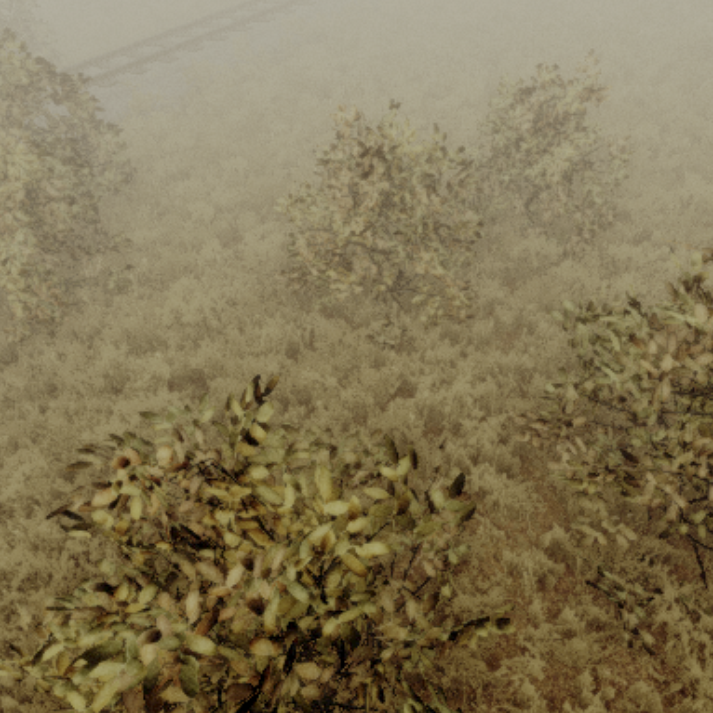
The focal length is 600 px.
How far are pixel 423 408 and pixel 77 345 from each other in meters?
4.42

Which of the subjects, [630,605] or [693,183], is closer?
[630,605]

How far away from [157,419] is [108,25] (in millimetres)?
22816

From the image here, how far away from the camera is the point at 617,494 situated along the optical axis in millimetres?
5585

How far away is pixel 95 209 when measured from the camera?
962cm

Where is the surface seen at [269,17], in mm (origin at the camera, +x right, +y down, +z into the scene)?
(-2756, -10607, 18810)

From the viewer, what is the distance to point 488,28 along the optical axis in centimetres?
1692

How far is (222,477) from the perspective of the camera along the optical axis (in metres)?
3.41

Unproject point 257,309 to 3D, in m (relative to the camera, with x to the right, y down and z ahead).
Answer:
(-1.33, -0.62, 7.99)

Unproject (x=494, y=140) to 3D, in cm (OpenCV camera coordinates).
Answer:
(189, -297, 831)

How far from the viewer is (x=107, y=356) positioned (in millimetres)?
7472

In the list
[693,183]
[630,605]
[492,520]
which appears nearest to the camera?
[630,605]

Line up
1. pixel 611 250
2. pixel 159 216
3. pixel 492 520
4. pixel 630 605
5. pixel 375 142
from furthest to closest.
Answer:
pixel 159 216 > pixel 611 250 > pixel 375 142 > pixel 492 520 > pixel 630 605

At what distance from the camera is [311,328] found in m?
8.22

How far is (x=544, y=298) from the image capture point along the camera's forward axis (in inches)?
302

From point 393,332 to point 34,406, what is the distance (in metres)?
4.66

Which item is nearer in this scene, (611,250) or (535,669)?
(535,669)

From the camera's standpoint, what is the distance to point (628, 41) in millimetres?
14525

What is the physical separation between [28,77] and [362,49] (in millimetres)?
10165

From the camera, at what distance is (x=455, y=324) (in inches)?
300

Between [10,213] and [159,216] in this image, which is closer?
[10,213]

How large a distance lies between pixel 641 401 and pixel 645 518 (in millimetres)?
2024

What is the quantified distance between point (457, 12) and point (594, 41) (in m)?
4.90
